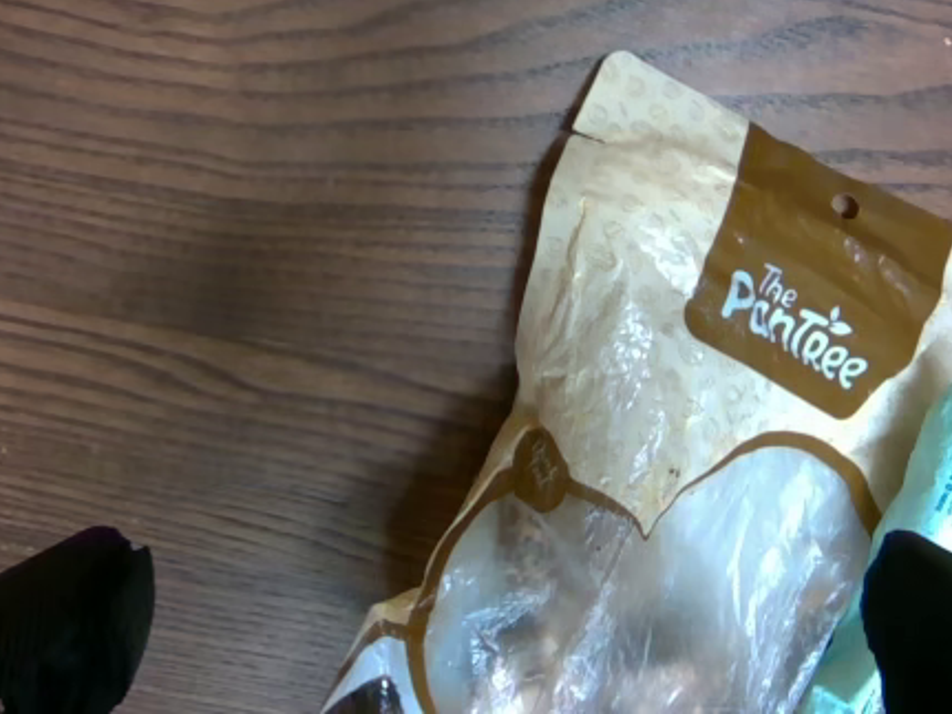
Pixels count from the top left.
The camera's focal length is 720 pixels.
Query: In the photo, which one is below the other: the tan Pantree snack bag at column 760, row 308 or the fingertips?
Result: The fingertips
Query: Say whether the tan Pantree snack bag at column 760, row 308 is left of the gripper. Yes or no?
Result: No
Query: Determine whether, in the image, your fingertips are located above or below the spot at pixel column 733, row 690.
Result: Above
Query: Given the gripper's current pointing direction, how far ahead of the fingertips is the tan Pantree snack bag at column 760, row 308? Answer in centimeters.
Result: 9.4cm
